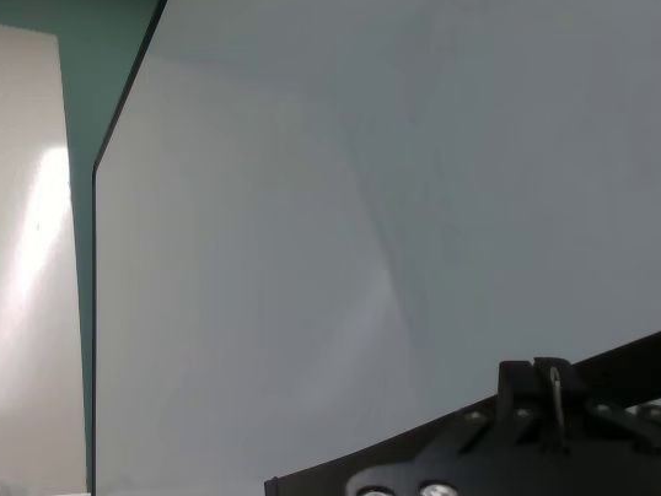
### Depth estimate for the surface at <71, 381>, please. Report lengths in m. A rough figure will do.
1.26 meters

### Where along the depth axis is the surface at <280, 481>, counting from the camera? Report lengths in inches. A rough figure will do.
15 inches

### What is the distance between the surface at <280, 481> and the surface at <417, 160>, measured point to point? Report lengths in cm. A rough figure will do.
18 centimeters

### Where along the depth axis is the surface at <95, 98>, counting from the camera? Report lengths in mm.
1938 millimeters

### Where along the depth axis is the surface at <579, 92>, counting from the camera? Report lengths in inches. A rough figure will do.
9 inches

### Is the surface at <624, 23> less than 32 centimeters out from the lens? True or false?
true

